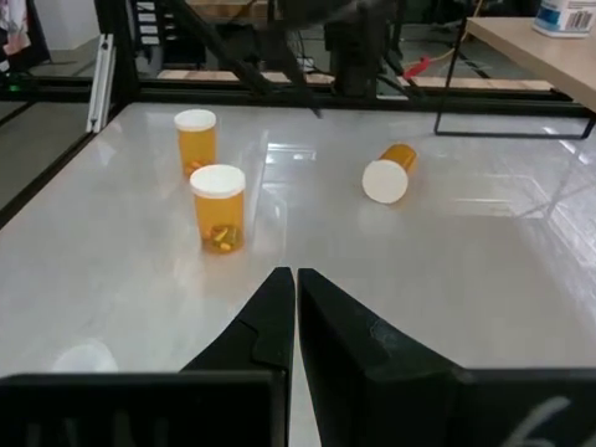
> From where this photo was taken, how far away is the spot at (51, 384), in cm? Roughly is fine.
3 cm
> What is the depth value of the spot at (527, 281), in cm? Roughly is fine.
35 cm
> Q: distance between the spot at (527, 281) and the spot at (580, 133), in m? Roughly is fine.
0.36 m
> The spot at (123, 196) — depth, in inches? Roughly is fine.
17 in
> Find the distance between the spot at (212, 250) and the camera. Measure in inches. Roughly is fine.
14 in
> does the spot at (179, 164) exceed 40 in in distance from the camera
No
